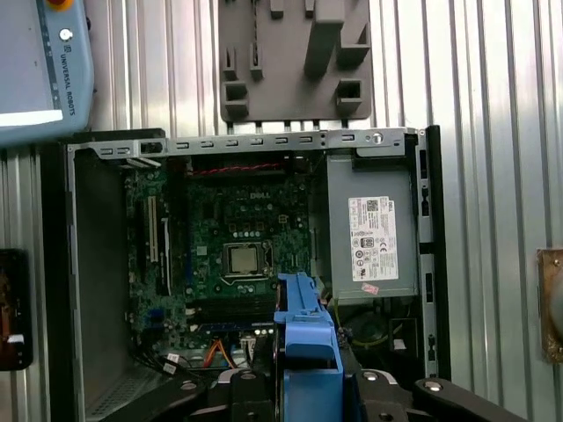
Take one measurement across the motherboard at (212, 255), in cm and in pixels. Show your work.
Actual size ≈ 24.1 cm
Edges: (128, 257), (309, 253)
Apparent size = √((309 − 128)² + (257 − 253)²) = 181 px
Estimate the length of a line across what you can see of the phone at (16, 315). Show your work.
Actual size ≈ 16.3 cm
Edges: (16, 250), (16, 369)
Apparent size = 369 − 250 = 119 px
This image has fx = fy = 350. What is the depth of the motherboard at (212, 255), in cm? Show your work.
Depth = focal length × actual size ÷ apparent size = 350 × 24.1 ÷ 181 = 46.6 cm
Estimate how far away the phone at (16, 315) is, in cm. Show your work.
Depth = focal length × actual size ÷ apparent size = 350 × 16.3 ÷ 119 = 47.9 cm
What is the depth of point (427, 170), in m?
0.314
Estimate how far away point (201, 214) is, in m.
0.463
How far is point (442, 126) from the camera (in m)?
0.481
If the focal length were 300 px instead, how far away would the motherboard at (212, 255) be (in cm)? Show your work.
Depth = focal length × actual size ÷ apparent size = 300 × 24.1 ÷ 181 = 39.9 cm
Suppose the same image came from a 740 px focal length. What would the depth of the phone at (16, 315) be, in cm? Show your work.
Depth = focal length × actual size ÷ apparent size = 740 × 16.3 ÷ 119 = 101.4 cm
